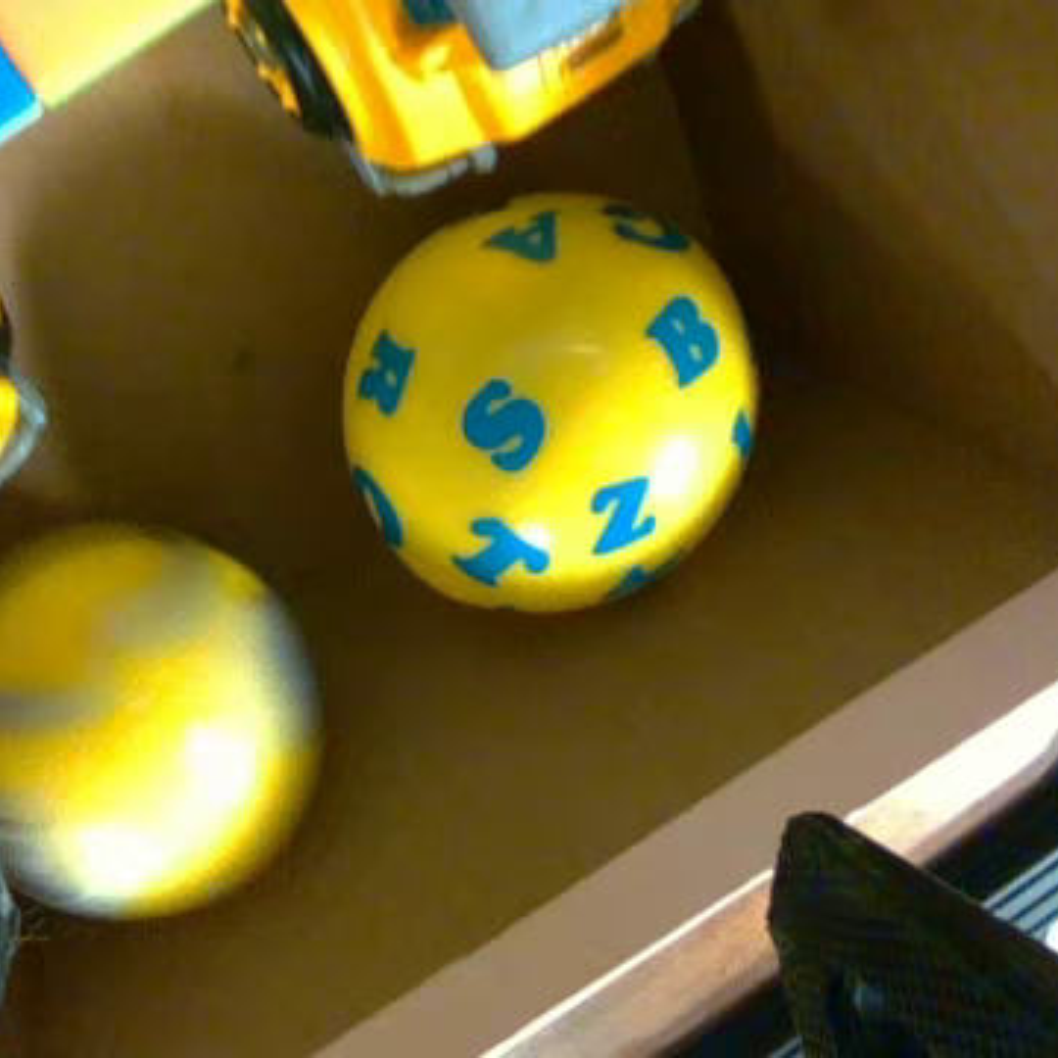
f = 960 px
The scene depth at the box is 12 centimeters.
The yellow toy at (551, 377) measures 6 centimeters across.
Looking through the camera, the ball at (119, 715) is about 13 centimeters away.
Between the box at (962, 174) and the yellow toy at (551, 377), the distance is 6 centimeters.
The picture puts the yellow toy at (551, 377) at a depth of 13 centimeters.
